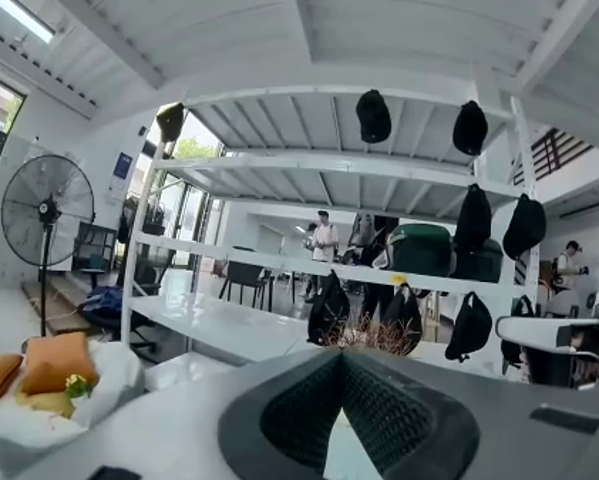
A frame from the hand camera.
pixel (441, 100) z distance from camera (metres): 0.76
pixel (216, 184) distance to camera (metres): 1.42
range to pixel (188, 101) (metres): 1.16
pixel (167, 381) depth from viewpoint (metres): 1.09
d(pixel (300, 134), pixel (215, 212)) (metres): 5.24
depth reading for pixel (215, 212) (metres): 6.05
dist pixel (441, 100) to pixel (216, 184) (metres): 1.39
